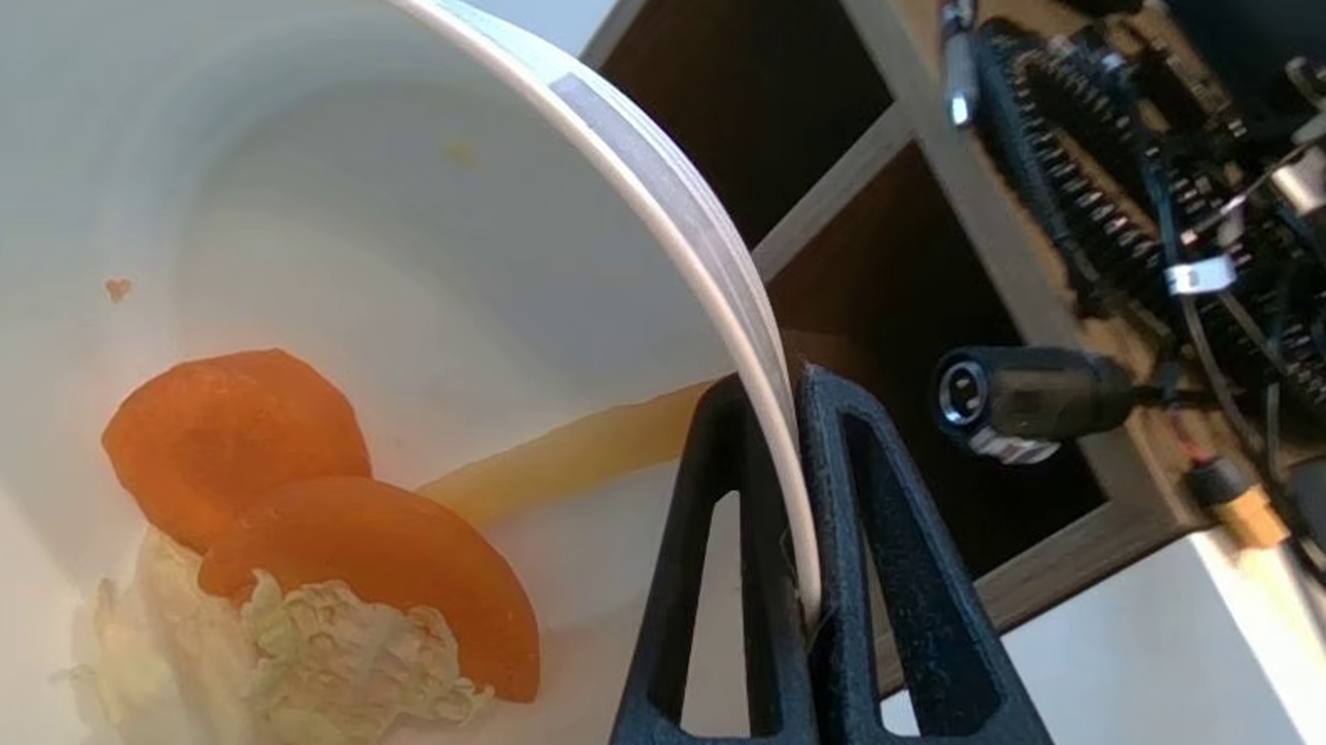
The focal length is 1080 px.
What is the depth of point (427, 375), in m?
0.149
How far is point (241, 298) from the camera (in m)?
0.143
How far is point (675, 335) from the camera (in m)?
0.135
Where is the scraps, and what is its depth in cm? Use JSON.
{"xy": [332, 554], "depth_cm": 14.6}
